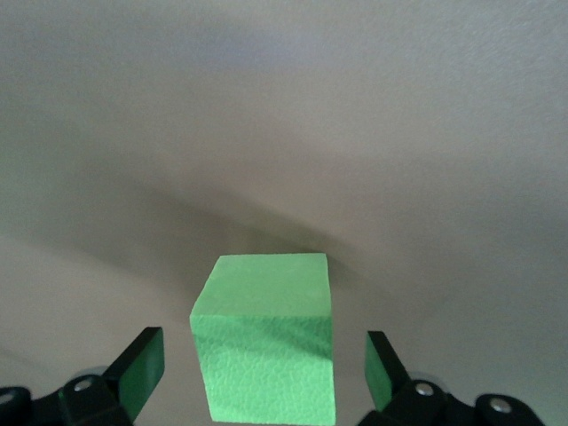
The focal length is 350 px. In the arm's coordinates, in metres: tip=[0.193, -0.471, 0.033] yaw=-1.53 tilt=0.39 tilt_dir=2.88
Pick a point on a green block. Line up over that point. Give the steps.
Green block: at (267, 347)
Going straight down, the gripper lands at: (265, 346)
Error right in the image ≈ 0.006 m
Error up in the image ≈ 0.019 m
Image right, in the arm's axes = (cos(yaw), sin(yaw)) = (cos(-1.53), sin(-1.53)) = (0.041, -0.999)
Image up, in the arm's axes = (-sin(yaw), cos(yaw)) = (0.999, 0.041)
Move = error right * image right + error up * image up = 0.006 * (0.041, -0.999) + 0.019 * (0.999, 0.041) = (0.019, -0.005) m
Goal = tip + move = (0.193, -0.471) + (0.019, -0.005) = (0.212, -0.476) m
Length of the move = sqrt(0.019^2 + (-0.005)^2) = 0.01965 m
Already lined up (within 0.02 m)? 0.01965 < 0.02, so yes
